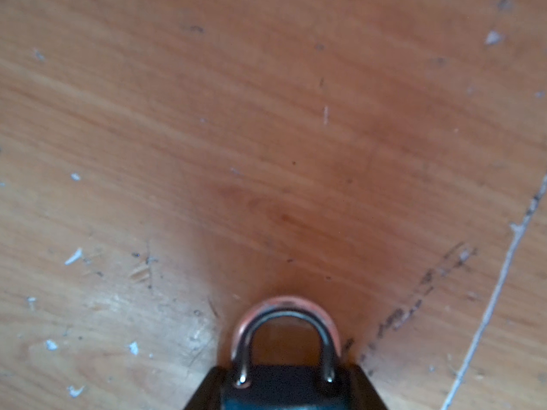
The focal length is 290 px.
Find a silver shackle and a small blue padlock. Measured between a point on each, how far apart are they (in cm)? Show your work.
Silver shackle: pixel (279, 306), depth ≈ 8.6 cm
Small blue padlock: pixel (282, 403), depth ≈ 8.2 cm
Difference in the image plane ≈ 2.5 cm
Depth difference = 8.6 - 8.2 = 0.4 cm
Straight-line distance = sqrt(difference in the image plane^2 + depth difference^2) = sqrt(2.5^2 + 0.4^2) = 2.5 cm
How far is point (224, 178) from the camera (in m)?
0.081
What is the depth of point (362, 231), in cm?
8.4
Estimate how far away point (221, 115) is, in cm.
7.7
